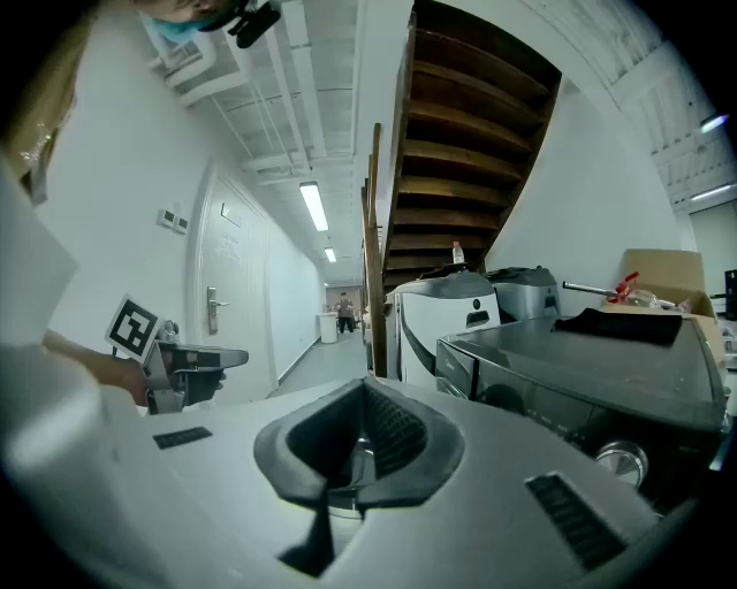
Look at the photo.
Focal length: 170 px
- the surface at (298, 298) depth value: 307 cm
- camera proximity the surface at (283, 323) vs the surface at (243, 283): the surface at (243, 283)
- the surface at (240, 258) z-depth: 142 cm
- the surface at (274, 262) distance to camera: 220 cm
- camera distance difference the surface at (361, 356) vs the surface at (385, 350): 109 cm
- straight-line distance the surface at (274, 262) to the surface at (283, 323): 87 cm
